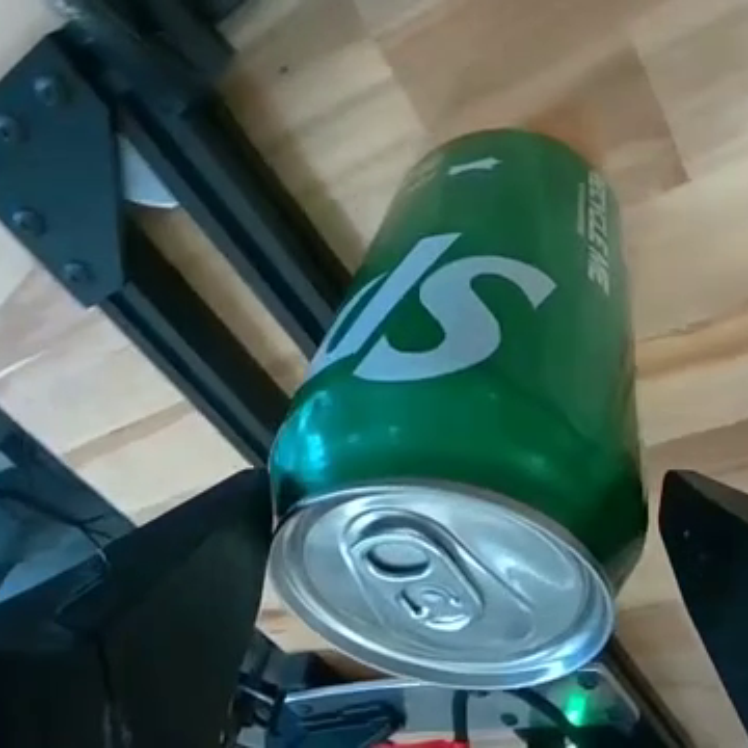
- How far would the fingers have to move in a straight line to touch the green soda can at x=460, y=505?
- About 2 cm straight-line.
